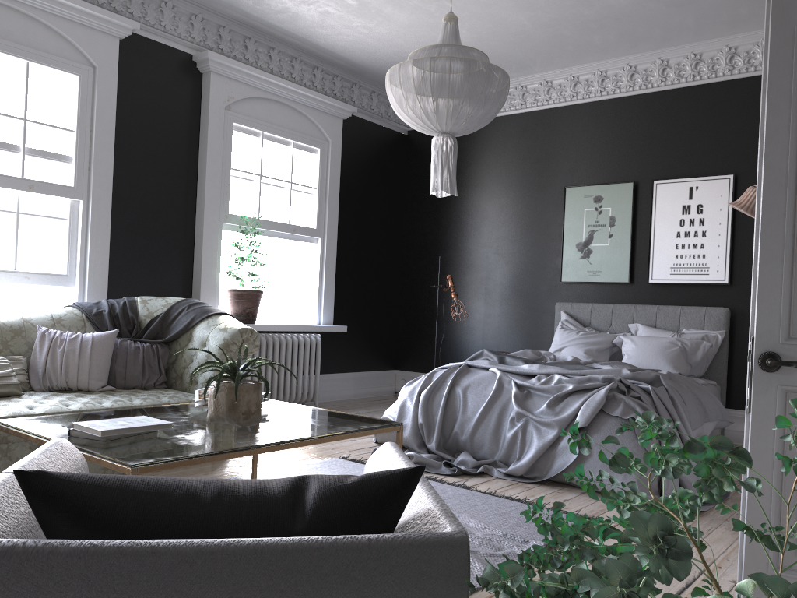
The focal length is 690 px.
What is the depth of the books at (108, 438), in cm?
277.3
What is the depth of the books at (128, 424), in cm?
272.9
